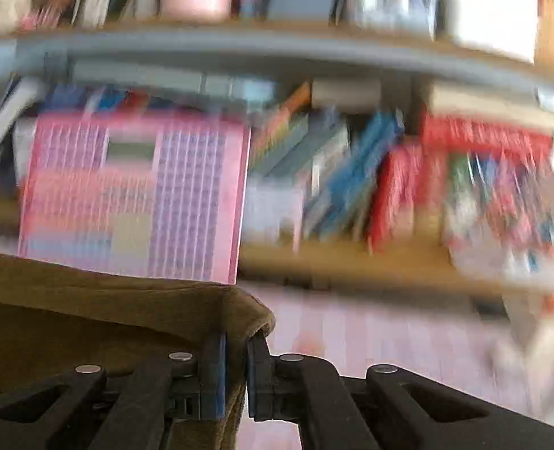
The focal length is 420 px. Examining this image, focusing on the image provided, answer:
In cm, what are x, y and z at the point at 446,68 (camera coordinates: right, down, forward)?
(22.7, -20.4, 50.3)

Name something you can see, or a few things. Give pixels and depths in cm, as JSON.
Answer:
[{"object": "pink chart board", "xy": [138, 193], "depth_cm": 52.9}, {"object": "bookshelf", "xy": [275, 45], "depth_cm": 54.6}]

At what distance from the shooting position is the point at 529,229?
49.7 centimetres

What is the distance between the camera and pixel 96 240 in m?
0.52

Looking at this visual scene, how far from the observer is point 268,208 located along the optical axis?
55.8 centimetres

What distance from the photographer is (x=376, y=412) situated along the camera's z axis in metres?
0.08

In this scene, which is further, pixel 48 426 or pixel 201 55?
pixel 201 55

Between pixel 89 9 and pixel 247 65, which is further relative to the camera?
pixel 247 65

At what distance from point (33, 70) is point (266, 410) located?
847 mm

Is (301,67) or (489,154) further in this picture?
(301,67)

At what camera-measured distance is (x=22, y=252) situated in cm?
52.2

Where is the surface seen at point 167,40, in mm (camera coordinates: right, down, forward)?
(-153, -269, 561)

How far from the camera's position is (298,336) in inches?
18.01

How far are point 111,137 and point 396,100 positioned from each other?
41.8 centimetres

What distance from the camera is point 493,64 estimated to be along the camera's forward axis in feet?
1.39

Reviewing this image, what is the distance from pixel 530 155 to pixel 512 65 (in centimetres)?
16.0

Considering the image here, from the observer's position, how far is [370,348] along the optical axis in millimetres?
448

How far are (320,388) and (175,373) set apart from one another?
0.03 m
